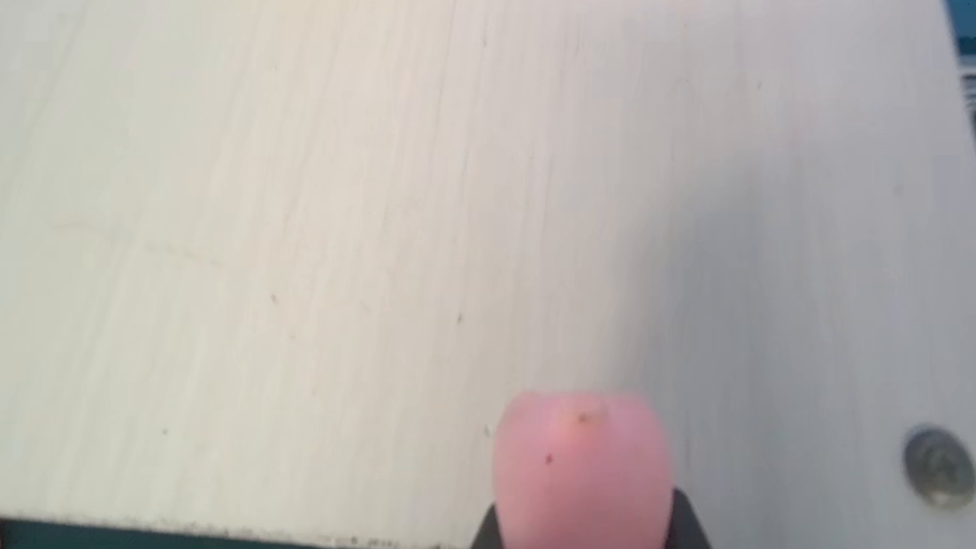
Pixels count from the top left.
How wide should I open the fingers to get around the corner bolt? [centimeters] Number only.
1.2
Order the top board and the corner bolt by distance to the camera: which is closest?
corner bolt
